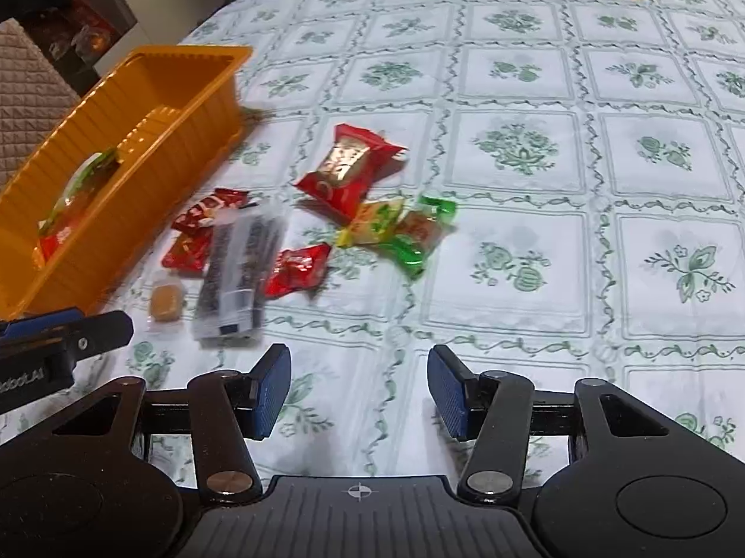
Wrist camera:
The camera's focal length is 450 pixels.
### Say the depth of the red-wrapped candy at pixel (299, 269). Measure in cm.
23.3 centimetres

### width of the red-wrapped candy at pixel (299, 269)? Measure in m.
0.022 metres

